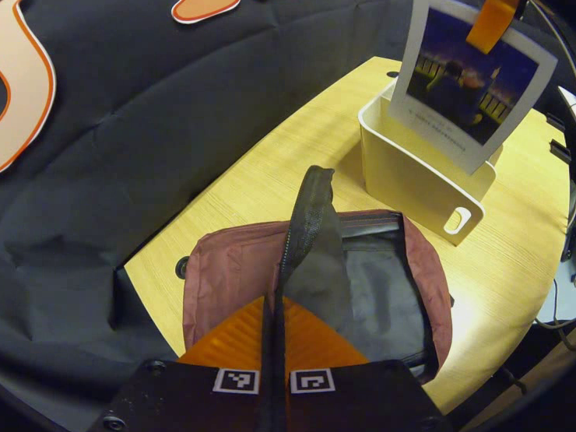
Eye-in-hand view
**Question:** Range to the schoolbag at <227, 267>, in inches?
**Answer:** 14.1 in.

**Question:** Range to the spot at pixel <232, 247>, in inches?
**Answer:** 14.5 in.

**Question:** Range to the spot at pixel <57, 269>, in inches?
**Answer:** 12.7 in.

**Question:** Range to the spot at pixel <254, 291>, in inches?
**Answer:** 13.5 in.

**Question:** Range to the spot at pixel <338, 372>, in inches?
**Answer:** 2.8 in.

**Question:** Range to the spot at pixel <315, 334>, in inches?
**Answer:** 4.1 in.

